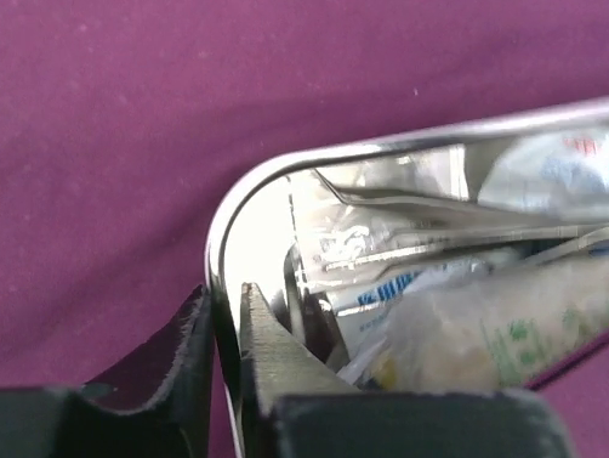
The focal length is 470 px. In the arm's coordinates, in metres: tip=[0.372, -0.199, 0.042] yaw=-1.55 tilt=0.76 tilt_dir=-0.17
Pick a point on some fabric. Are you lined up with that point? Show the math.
Fabric: at (74, 78)
Spot straight below the gripper: (220, 269)
Gap right in the picture ≈ -0.050 m
Gap up in the picture ≈ 0.066 m
Picture right, in the arm's axes = (cos(yaw), sin(yaw)) = (cos(-1.55), sin(-1.55)) = (0.021, -1.000)
Picture up, in the arm's axes = (-sin(yaw), cos(yaw)) = (1.000, 0.021)
Move = gap right · picture right + gap up · picture up = -0.050 · (0.021, -1.000) + 0.066 · (1.000, 0.021) = (0.065, 0.051) m
New position = tip + move = (0.372, -0.199) + (0.065, 0.051) = (0.437, -0.148) m
Distance to move = √(0.065² + 0.051²) = 0.083 m
Lined up (within 0.02 m)? 0.083 ≥ 0.02, so no
